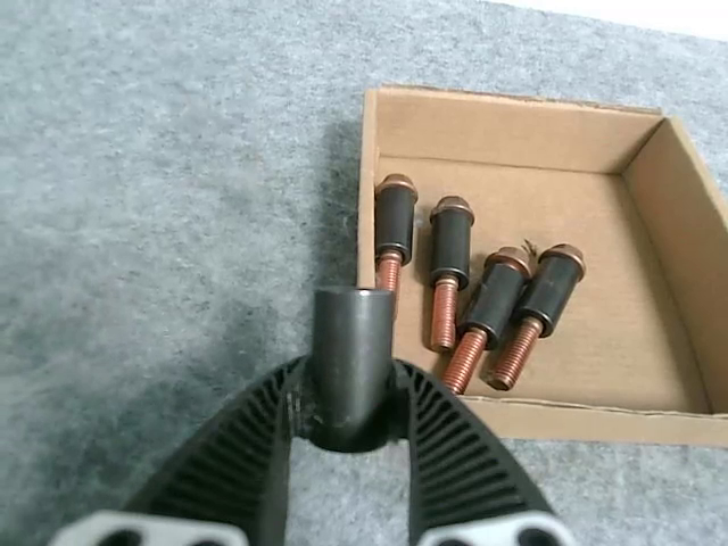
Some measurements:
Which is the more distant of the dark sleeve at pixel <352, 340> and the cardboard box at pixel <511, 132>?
cardboard box

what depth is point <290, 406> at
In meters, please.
0.110

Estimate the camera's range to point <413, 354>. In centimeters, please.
20.1

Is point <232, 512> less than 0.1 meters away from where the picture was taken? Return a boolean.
true

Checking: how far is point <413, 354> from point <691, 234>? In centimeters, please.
13.7

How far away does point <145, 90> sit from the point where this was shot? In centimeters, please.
27.9

